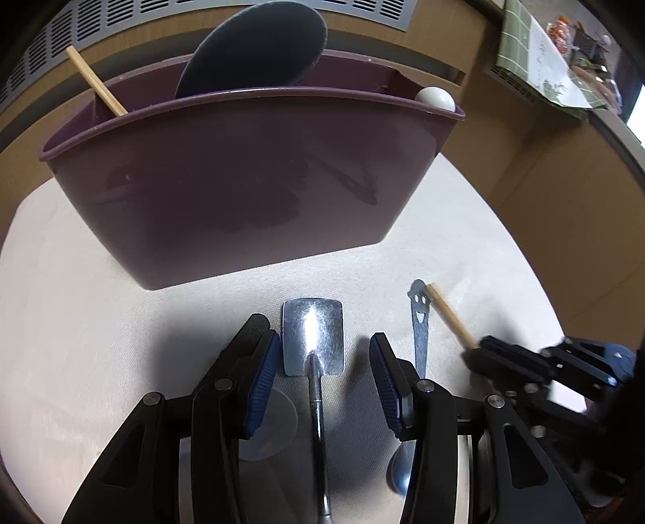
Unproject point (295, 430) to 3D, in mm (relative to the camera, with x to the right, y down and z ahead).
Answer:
(-13, 74, 99)

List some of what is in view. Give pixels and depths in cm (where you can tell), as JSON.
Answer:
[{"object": "metal shovel-shaped spoon", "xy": [312, 322], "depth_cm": 12.3}, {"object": "green checked cloth", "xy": [520, 44]}, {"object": "smiley-handled spoon", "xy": [419, 322], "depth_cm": 14.4}, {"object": "wooden chopstick", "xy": [448, 315], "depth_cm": 15.0}, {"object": "purple caddy", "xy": [241, 193], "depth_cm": 9.1}]

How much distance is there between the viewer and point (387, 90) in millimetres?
129

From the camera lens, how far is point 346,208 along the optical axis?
124 millimetres

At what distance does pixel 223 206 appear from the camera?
0.307 ft

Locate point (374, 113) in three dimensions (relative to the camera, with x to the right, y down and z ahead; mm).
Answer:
(19, -58, 76)

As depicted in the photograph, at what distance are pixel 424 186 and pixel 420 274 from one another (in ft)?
0.358

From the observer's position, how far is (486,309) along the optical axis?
0.522ft

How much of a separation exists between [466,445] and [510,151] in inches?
29.20

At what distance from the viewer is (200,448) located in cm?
4.7

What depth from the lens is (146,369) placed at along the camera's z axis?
0.330 feet

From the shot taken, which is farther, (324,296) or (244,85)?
(324,296)

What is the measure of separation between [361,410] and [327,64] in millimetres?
196

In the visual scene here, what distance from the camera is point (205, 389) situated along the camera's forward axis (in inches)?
2.75

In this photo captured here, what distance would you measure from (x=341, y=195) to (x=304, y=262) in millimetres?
53

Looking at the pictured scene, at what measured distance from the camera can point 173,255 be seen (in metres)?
0.106

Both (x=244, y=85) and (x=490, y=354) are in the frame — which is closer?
(x=244, y=85)

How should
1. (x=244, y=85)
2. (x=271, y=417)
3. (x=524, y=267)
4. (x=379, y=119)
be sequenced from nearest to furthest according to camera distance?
(x=244, y=85)
(x=379, y=119)
(x=271, y=417)
(x=524, y=267)
